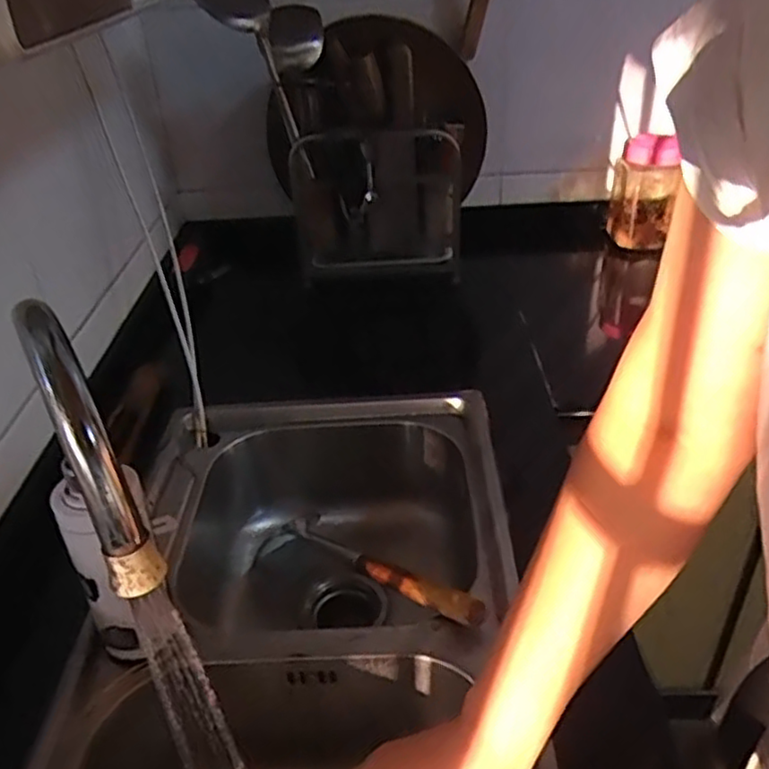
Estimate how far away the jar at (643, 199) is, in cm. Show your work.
Opposite edges: (653, 133), (634, 252)
Physical span ≈ 20.8 cm
Span in the image = √((653 − 634)² + (252 − 133)²) = 121 px
Focal length ≈ 700 px
Depth = focal length × physical span / span in the image = 700 × 20.8 / 121 = 120.3 cm
